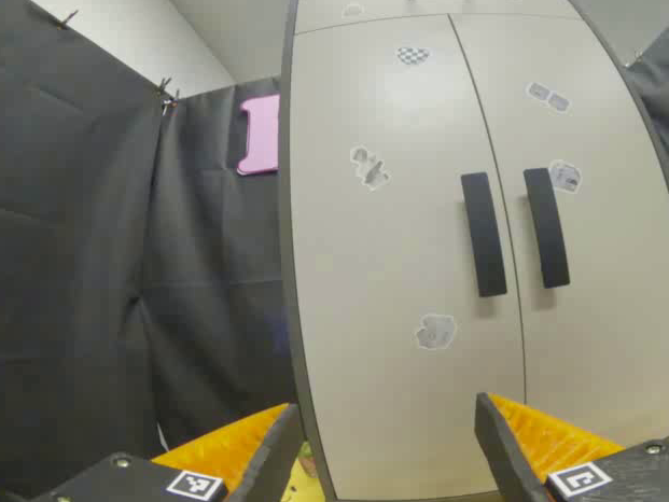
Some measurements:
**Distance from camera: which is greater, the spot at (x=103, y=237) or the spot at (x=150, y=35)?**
The spot at (x=150, y=35).

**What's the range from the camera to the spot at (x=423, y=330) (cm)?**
36.8 centimeters.

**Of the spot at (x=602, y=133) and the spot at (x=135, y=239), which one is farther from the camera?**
The spot at (x=135, y=239).

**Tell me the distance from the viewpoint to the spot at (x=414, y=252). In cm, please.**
38.3 centimeters.

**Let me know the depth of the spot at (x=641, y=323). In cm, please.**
29.1 centimeters.

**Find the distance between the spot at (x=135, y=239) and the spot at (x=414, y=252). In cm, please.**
96.7 centimeters.

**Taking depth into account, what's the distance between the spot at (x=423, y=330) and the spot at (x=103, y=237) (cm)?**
95.3 centimeters.

